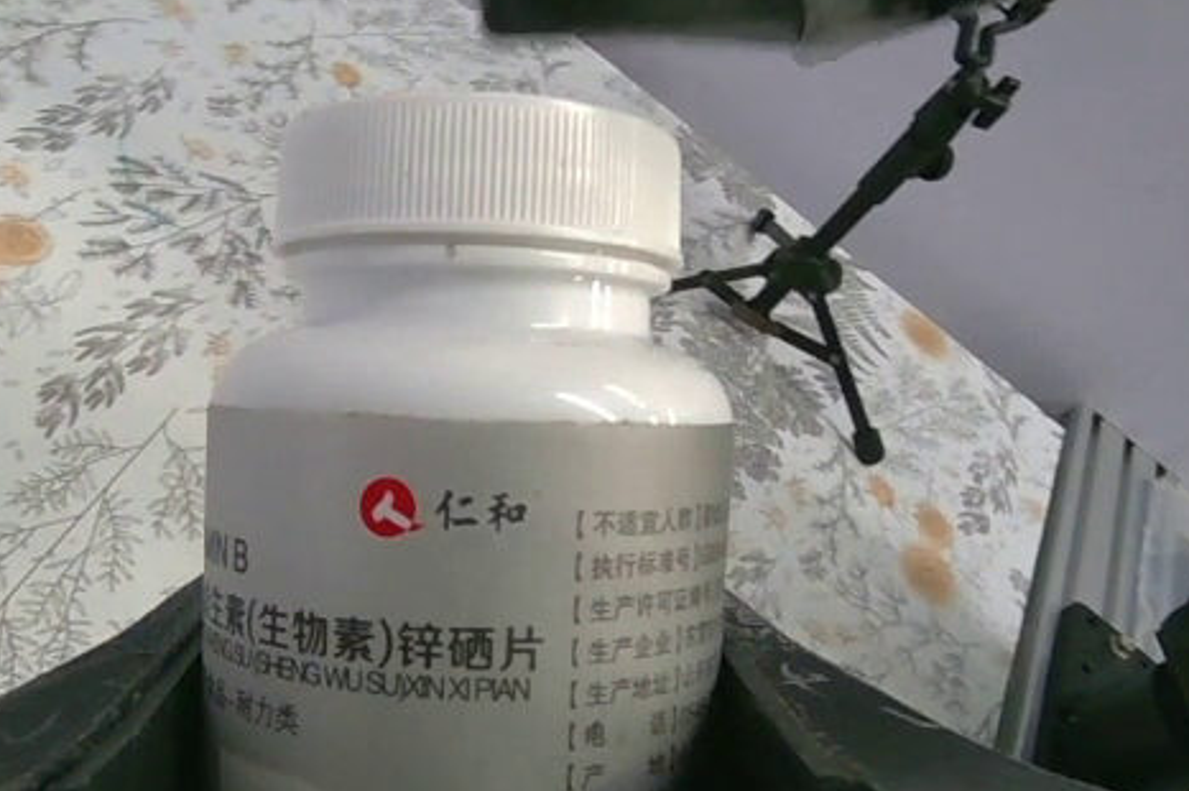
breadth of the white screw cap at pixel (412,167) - 12 mm
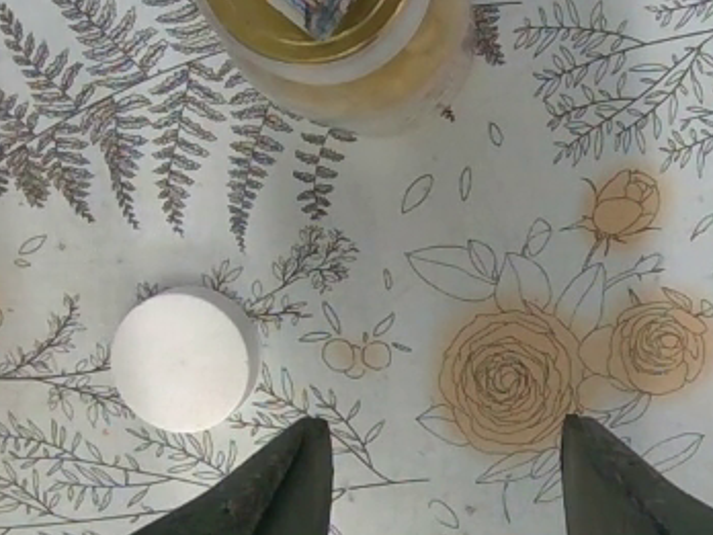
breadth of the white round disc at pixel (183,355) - 40 mm
